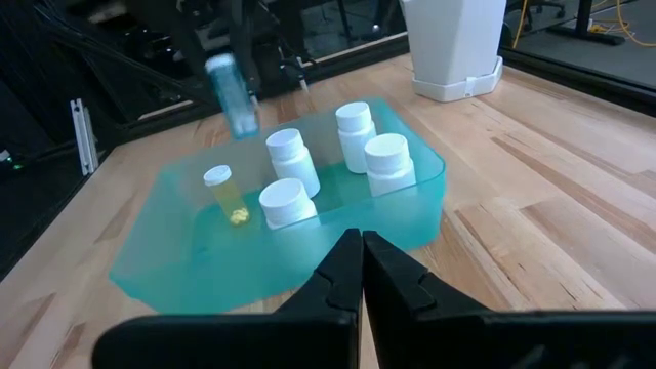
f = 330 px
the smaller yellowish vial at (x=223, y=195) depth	0.343 m
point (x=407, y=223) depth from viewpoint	0.270 m
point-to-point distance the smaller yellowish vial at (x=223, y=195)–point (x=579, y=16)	3.911 m
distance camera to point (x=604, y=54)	2.532 m
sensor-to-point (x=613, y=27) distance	2.851 m
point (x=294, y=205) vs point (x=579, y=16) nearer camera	Point (x=294, y=205)
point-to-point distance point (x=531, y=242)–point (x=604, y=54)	3.178 m
